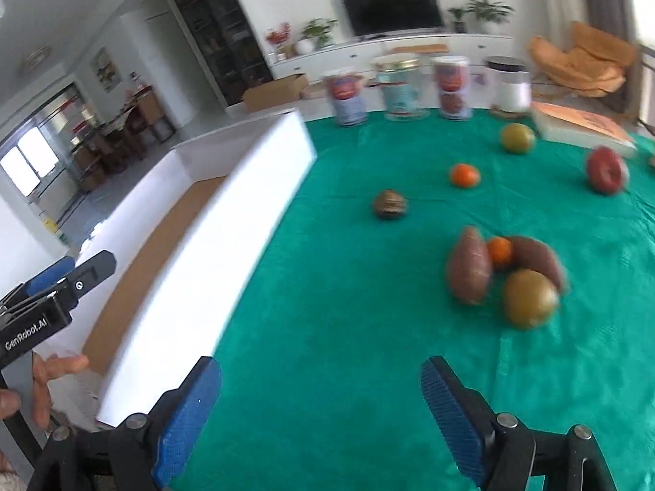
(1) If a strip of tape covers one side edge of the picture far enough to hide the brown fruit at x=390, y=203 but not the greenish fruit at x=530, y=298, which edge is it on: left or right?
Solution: Left
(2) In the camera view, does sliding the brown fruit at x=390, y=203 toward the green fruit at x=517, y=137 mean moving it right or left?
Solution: Right
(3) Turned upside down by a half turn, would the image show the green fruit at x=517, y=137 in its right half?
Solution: No
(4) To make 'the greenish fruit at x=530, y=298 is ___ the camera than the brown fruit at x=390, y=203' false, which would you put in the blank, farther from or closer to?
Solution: Farther from
